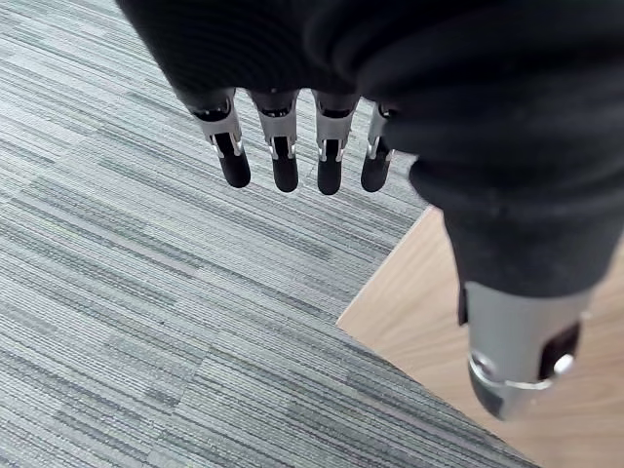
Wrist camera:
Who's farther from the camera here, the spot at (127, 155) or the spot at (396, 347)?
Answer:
My answer is the spot at (127, 155).
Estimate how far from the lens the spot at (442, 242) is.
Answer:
It's roughly 23.3 centimetres from the lens.
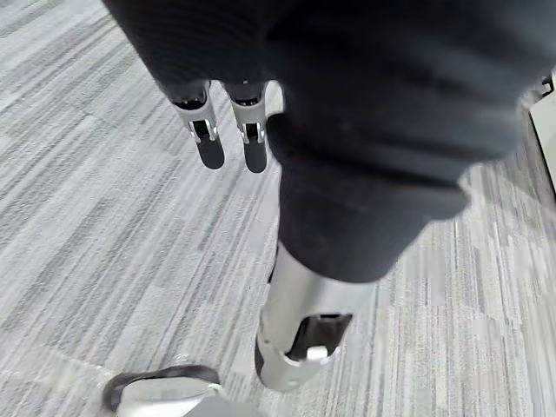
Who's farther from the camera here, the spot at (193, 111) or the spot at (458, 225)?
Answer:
My answer is the spot at (458, 225).
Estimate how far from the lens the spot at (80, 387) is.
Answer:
It's roughly 41.6 centimetres from the lens.
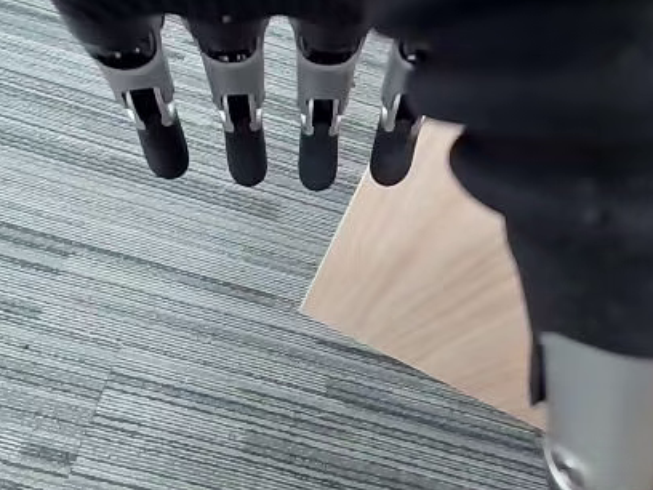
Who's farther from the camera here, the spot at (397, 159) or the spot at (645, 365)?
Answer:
My answer is the spot at (397, 159).
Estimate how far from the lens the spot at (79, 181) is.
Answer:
It's roughly 58.2 centimetres from the lens.
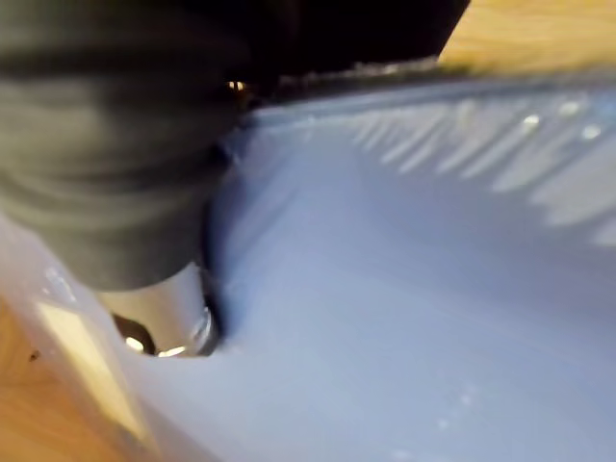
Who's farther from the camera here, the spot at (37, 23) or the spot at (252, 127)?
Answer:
My answer is the spot at (252, 127).
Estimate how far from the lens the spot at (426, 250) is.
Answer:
It's roughly 6.8 centimetres from the lens.
